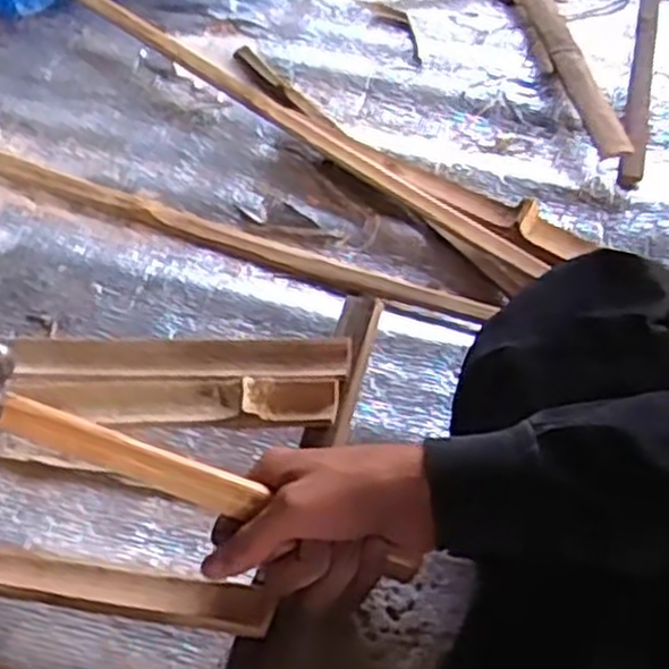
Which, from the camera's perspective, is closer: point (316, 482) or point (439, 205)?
point (316, 482)

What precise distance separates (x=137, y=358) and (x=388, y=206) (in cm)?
28.7

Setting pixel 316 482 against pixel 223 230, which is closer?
pixel 316 482

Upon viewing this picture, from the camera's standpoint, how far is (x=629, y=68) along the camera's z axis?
0.881 metres

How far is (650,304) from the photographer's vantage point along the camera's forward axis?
0.527 metres

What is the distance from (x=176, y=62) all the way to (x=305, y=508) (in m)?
0.598

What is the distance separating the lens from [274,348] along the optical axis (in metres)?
0.603

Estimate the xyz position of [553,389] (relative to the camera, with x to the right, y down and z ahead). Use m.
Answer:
(0.137, 0.034, 0.528)

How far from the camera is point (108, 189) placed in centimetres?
83.7

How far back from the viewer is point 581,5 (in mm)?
953

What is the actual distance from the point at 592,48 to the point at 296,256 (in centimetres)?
42.5

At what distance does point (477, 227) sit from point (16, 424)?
43.6cm

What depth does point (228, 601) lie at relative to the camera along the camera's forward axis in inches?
19.98

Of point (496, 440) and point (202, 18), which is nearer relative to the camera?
point (496, 440)

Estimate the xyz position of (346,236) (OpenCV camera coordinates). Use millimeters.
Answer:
(12, -92, 794)

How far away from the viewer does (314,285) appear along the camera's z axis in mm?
761

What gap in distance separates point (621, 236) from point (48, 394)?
0.501 meters

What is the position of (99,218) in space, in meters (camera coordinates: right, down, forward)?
(-0.221, -0.112, 0.824)

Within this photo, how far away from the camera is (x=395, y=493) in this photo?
46.3cm

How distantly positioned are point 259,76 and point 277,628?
60.2 centimetres

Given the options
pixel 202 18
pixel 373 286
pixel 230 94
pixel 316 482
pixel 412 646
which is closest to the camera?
pixel 316 482

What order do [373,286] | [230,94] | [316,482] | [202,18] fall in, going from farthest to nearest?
[202,18], [230,94], [373,286], [316,482]

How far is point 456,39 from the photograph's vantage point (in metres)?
0.924
